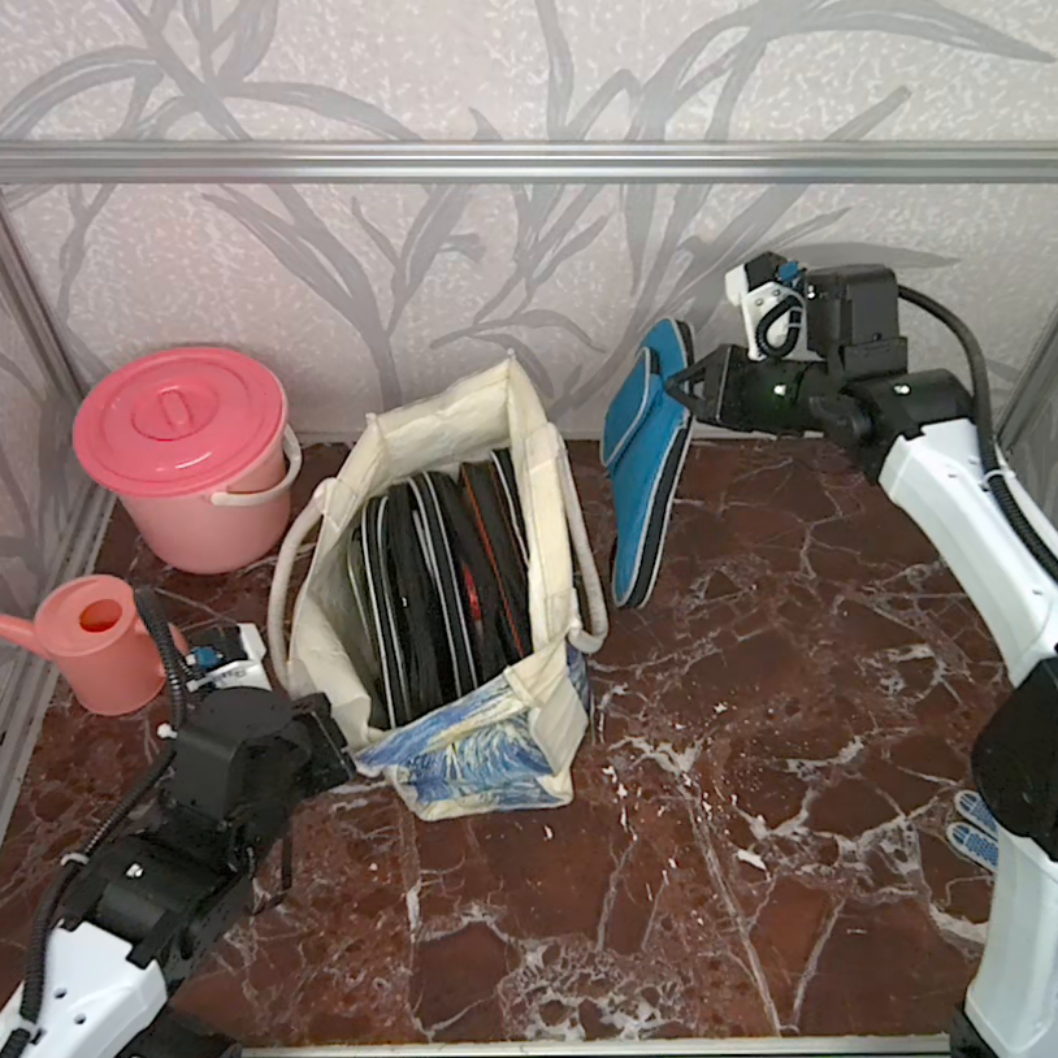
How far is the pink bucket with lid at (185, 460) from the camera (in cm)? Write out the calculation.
Endpoints: (185, 350), (185, 571)
True span ≈ 24.6 cm
Span in the image = 571 − 350 = 221 px
Focal length ≈ 960 px
Depth = focal length × true span ÷ span in the image = 960 × 24.6 ÷ 221 = 106.9 cm
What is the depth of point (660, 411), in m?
0.881
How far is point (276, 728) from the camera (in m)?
0.594
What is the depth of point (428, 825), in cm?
91.1
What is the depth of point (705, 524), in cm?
115.2
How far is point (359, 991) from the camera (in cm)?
81.8
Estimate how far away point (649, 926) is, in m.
0.851
